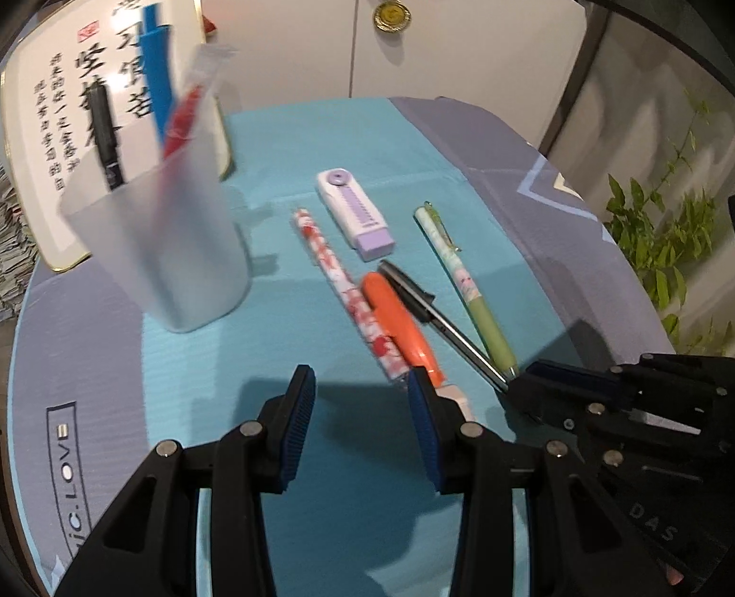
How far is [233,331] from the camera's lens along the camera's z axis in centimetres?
14.1

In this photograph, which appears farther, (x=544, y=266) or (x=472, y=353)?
(x=544, y=266)

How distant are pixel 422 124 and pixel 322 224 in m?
0.195

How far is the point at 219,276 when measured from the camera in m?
0.126

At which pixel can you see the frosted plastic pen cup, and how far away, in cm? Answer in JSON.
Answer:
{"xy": [174, 255], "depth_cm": 9.6}

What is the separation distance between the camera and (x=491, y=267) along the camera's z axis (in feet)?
0.584

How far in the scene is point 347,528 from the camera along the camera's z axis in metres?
0.097

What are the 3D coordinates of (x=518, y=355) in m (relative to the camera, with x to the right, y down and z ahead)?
(0.085, 0.032, 0.147)

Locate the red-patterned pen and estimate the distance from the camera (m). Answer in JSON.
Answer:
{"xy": [344, 284], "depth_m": 0.152}

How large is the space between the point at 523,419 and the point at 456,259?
3.98 inches

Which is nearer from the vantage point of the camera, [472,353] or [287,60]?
[472,353]

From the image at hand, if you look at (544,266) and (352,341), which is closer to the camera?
(352,341)

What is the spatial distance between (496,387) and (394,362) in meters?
0.057

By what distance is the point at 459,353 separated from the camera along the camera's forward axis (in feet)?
0.478

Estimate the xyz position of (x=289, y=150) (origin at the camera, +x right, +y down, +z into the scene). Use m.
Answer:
(-0.069, -0.131, 0.228)

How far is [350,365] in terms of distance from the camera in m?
0.138

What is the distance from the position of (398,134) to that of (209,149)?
0.220 meters

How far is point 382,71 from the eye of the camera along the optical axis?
421mm

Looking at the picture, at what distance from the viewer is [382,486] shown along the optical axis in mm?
109
